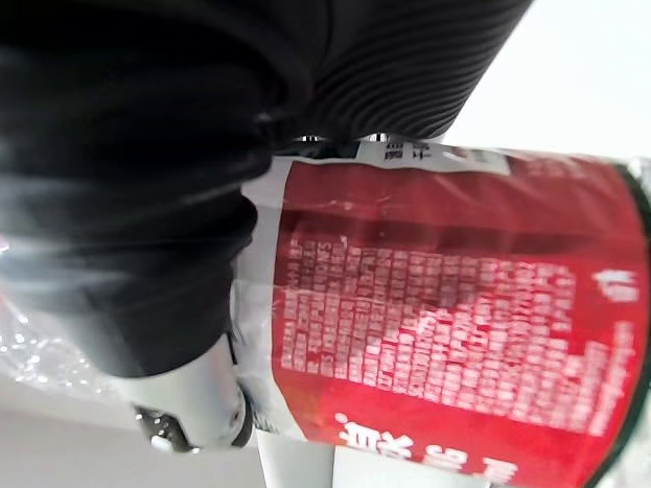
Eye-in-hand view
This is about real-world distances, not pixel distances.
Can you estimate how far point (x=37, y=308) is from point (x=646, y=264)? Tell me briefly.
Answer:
Close to 11.6 centimetres.
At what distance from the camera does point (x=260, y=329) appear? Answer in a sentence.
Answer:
It's about 7.6 centimetres away.
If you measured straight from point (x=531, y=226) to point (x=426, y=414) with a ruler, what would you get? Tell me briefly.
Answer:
Just about 4.9 centimetres.
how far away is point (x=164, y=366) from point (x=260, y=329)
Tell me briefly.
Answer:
roughly 2.2 centimetres
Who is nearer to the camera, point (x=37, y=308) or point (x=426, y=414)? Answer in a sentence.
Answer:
Point (x=37, y=308) is nearer the lens.
